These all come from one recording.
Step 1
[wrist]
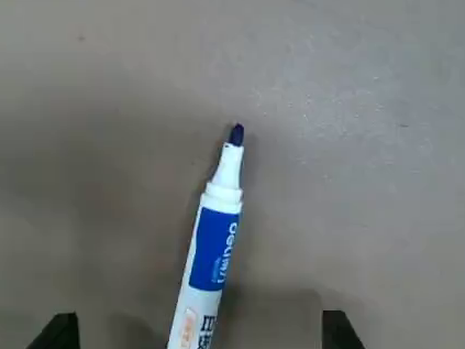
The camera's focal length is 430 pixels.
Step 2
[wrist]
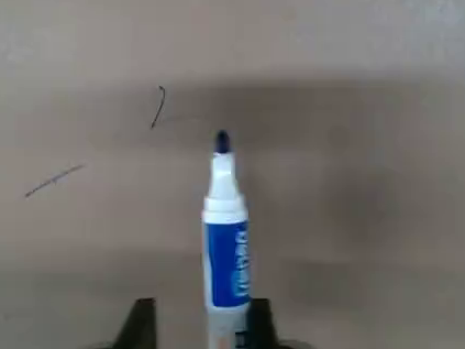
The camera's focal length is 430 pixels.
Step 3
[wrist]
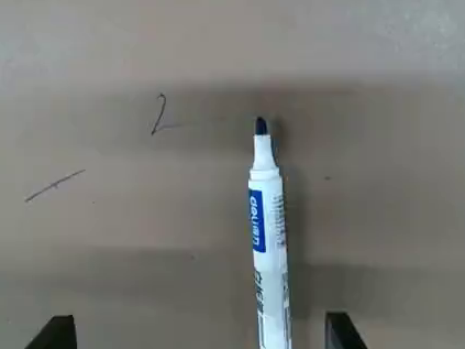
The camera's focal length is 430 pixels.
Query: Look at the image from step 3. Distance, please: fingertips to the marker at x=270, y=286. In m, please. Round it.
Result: It measures 0.03 meters.
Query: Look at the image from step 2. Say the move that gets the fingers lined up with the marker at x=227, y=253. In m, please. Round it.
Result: Slide 0.01 meters right and 0.03 meters up.
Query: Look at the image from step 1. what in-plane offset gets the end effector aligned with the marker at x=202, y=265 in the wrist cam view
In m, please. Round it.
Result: 0.00 meters left and 0.02 meters up, then it's aligned.
